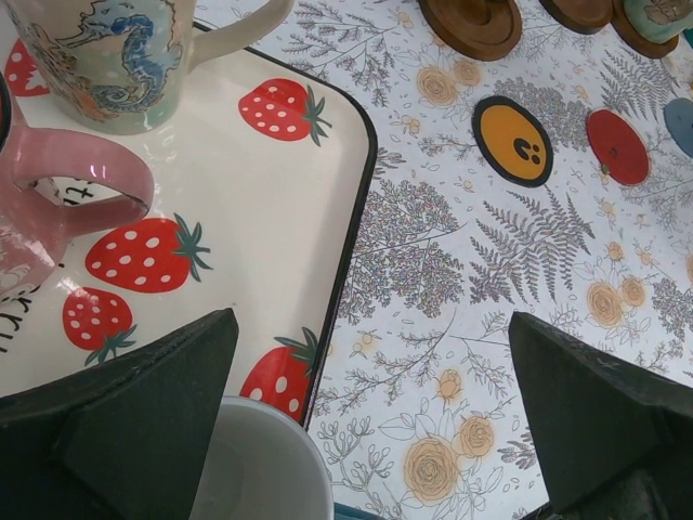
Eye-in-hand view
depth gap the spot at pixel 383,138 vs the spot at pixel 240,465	12.2 cm
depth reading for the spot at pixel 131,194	18.7 cm
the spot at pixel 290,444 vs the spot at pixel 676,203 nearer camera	the spot at pixel 290,444
